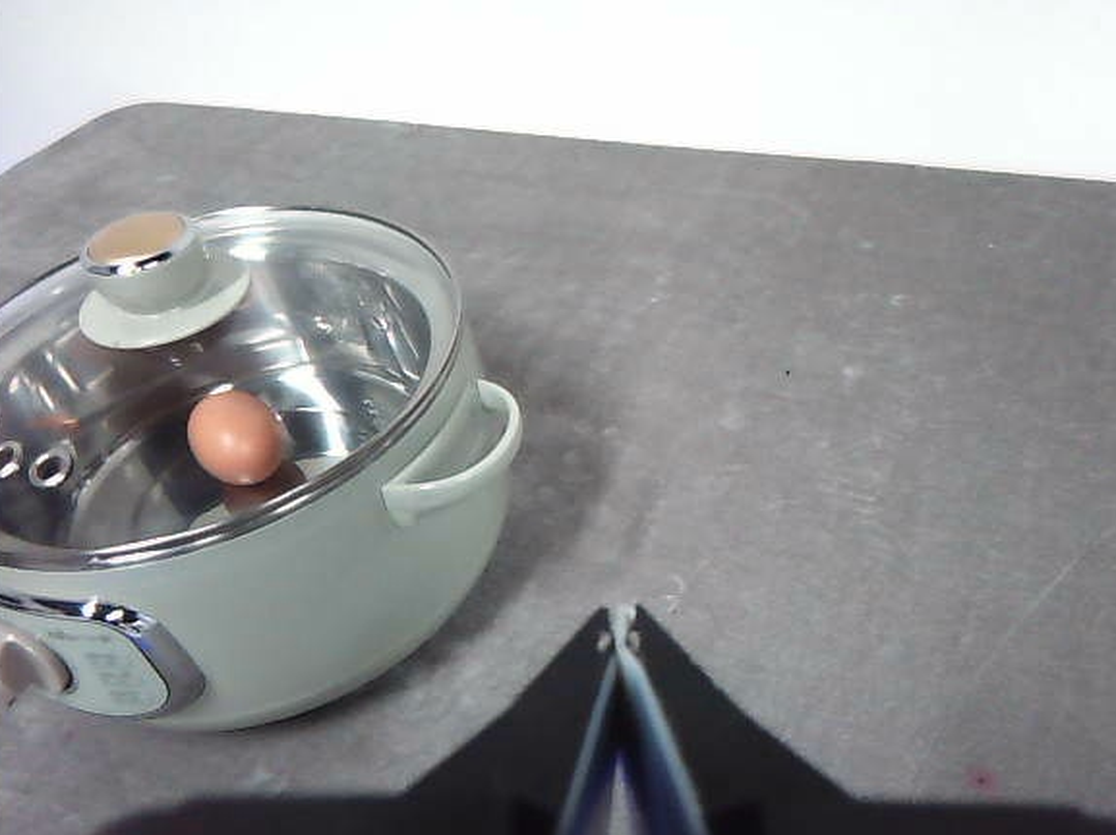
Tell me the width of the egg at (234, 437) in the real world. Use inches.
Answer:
Something like 1.9 in.
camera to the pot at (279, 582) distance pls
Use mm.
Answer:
329 mm from the camera.
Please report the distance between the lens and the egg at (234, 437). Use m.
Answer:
The depth is 0.419 m.
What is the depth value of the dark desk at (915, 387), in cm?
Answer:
It's 53.2 cm away.
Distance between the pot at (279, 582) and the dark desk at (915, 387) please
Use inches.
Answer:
About 15.0 in, straight-line.
